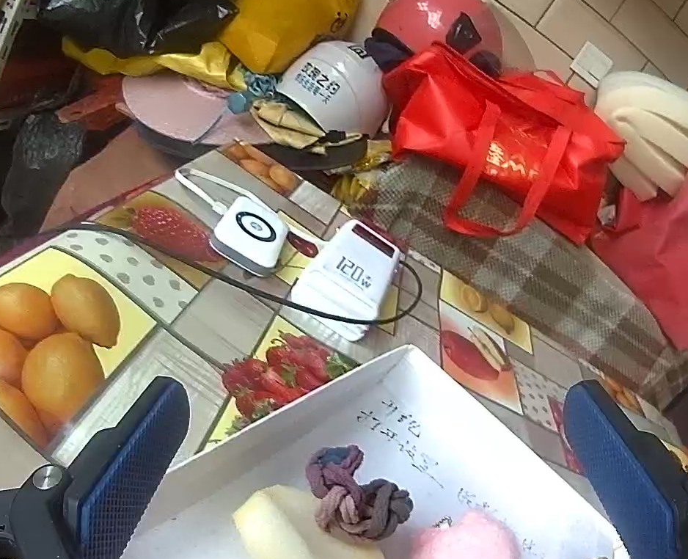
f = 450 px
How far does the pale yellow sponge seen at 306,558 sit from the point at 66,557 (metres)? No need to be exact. 0.12
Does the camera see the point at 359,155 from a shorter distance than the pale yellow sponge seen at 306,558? no
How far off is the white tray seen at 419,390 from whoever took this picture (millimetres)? 323
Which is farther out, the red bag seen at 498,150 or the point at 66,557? red bag seen at 498,150
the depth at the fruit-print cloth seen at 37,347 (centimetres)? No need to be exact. 19
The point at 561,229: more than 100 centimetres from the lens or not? no
